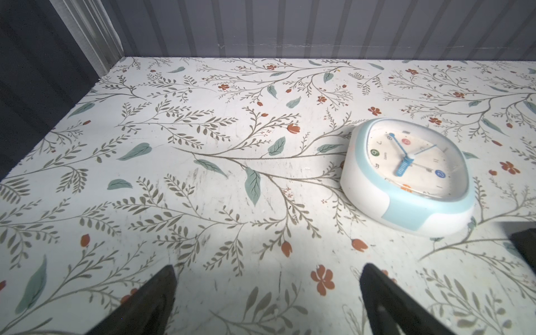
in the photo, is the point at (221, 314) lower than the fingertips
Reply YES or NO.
YES
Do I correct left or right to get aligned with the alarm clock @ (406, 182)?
right
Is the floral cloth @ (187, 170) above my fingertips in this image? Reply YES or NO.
YES
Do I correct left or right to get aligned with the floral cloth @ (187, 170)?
left
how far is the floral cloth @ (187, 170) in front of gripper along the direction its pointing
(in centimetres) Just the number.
10.5
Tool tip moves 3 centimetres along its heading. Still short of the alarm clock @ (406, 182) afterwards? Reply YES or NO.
YES
